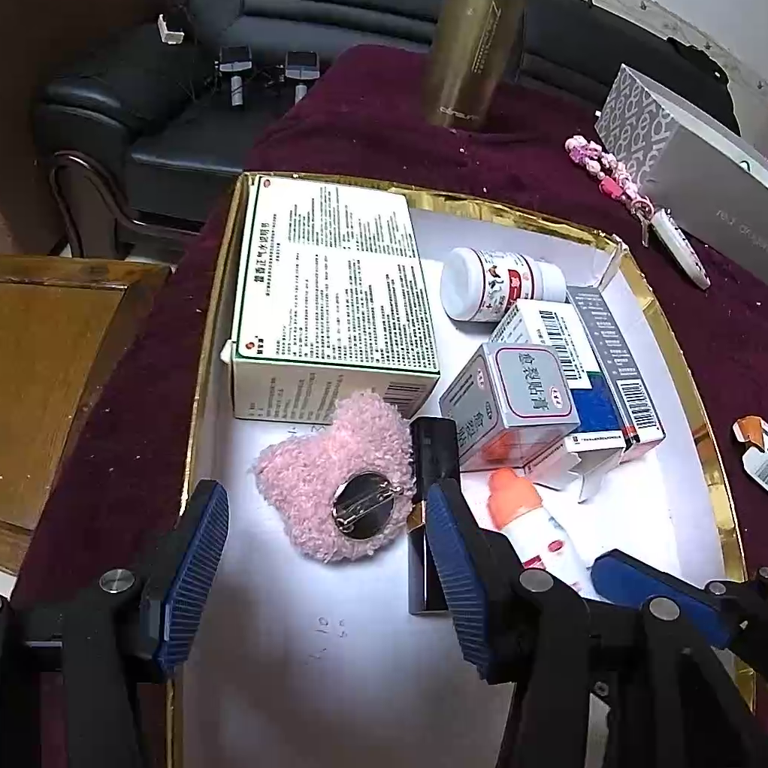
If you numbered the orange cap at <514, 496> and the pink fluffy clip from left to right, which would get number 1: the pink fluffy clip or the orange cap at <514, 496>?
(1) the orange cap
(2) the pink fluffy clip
2
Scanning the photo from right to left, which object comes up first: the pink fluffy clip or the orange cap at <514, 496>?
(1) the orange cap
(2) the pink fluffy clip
1
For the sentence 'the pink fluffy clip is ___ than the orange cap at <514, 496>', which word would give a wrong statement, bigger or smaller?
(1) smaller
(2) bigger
1
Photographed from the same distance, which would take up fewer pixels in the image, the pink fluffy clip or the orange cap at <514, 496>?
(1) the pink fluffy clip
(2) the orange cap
2
